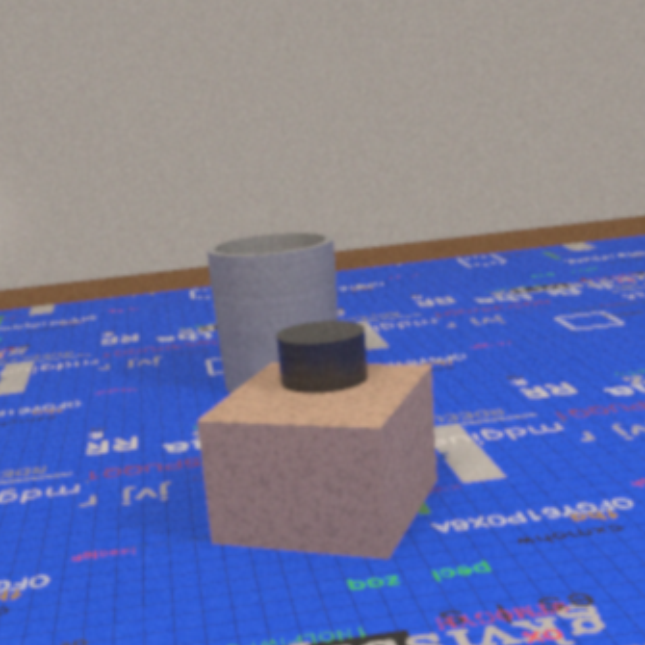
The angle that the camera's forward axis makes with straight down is 76 deg.
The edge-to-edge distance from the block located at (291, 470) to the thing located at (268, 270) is 8.9 cm.
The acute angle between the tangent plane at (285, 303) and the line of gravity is 1 deg.
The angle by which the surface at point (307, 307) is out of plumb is 1 deg.
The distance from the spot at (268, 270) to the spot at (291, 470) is 16.2 cm.
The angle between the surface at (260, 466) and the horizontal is 90 deg.
